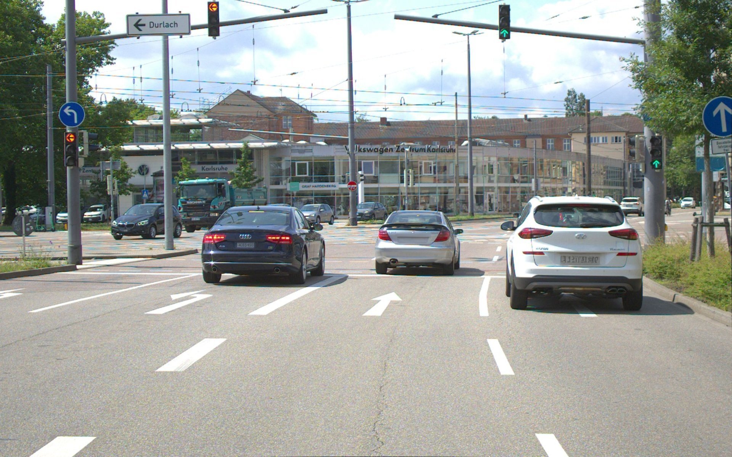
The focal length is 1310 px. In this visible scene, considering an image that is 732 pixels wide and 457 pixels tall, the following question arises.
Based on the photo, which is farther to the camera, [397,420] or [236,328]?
[236,328]

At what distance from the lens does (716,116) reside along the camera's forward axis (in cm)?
1916

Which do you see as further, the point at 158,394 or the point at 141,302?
the point at 141,302

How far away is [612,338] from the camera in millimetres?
14972

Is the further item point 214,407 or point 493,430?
point 214,407

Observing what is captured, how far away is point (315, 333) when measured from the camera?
49.6 feet

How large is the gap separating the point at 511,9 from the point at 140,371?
68.4 ft

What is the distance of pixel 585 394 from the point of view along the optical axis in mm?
10698

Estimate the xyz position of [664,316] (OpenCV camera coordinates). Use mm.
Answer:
(4144, 1272, 18008)

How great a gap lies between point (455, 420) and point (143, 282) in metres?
15.6

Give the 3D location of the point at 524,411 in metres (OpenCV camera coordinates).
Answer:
(1.21, 1.40, 9.76)

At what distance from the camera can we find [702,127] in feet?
69.4

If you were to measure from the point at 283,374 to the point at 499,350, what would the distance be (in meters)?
3.11

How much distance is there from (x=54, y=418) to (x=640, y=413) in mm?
4280

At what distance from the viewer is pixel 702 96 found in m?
21.5

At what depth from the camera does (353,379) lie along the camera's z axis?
11.4 m

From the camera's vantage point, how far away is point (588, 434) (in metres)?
8.80

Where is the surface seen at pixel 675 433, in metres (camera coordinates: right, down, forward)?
(2.14, 1.43, 8.94)

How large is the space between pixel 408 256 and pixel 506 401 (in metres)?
16.9

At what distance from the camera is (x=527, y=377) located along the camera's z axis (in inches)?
460

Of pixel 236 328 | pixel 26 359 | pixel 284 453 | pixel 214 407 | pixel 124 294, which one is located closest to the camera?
pixel 284 453

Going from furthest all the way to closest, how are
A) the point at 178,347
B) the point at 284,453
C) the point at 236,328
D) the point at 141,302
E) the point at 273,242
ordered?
the point at 273,242, the point at 141,302, the point at 236,328, the point at 178,347, the point at 284,453

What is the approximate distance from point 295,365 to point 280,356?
483mm
